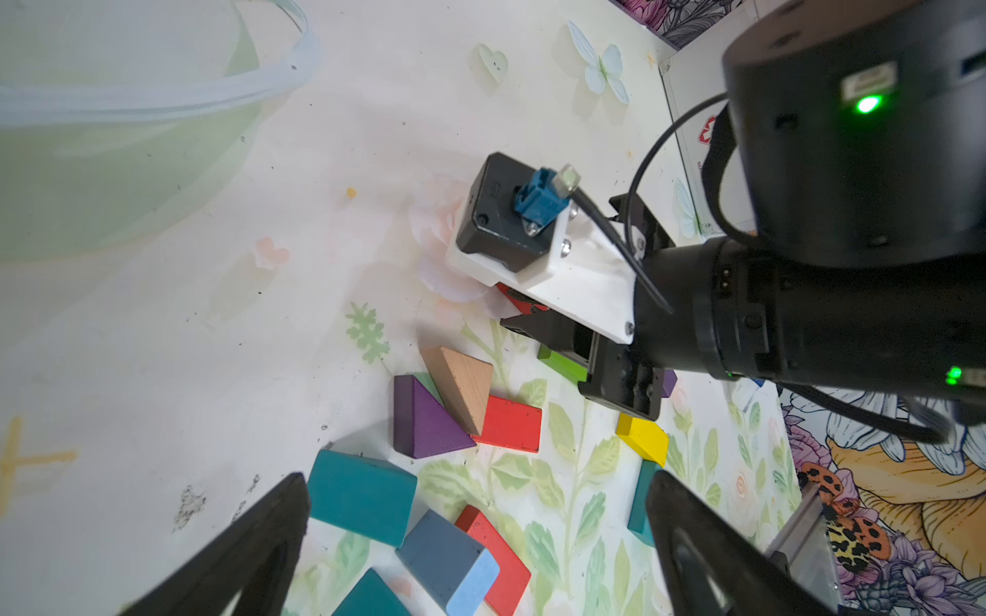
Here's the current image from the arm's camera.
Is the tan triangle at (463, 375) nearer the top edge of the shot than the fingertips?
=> yes
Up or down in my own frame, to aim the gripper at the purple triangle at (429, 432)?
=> down
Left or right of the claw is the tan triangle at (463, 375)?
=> left
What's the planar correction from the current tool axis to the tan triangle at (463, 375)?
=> left 1.1 centimetres, down 4.6 centimetres
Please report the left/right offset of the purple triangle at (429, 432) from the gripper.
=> left 2.9 centimetres
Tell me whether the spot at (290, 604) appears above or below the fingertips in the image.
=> below
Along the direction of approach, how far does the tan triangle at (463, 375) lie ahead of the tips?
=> 10.6 centimetres
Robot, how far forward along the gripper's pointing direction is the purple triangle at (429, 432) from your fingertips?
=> 7.7 centimetres
